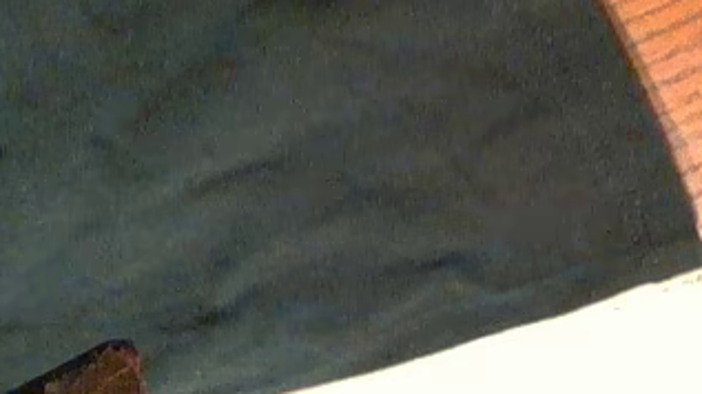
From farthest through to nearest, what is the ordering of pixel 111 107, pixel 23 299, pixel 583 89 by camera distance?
pixel 23 299 → pixel 111 107 → pixel 583 89

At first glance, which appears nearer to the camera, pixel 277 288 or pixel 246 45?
pixel 246 45

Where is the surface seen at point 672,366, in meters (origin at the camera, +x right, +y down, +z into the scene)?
(0.083, 0.045, 0.179)

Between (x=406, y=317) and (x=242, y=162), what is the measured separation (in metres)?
0.056

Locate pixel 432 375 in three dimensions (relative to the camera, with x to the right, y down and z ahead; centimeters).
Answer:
(2.2, 4.7, 19.4)

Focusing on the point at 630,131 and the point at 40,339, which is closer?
the point at 630,131

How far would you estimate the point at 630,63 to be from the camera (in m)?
0.148

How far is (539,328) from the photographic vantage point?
0.595 ft

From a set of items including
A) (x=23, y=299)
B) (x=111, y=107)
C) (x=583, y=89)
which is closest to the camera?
(x=583, y=89)

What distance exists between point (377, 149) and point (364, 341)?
0.054 metres

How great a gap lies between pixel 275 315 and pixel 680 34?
12.1 centimetres

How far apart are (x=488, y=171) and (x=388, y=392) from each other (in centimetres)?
7.1

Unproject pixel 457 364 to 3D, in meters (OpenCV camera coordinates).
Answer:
(0.028, 0.044, 0.190)

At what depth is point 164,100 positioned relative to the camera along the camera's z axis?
0.173 metres

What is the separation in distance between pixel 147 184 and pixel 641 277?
122mm

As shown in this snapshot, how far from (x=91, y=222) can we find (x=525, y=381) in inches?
4.60

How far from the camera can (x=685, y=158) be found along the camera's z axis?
155 mm

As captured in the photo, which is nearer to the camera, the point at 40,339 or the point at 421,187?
the point at 421,187

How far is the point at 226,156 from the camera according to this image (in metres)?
0.176

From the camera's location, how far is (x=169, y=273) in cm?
19.3

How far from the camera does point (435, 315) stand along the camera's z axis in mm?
185

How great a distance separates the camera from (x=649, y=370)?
181 mm

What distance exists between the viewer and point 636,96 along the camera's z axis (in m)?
0.151
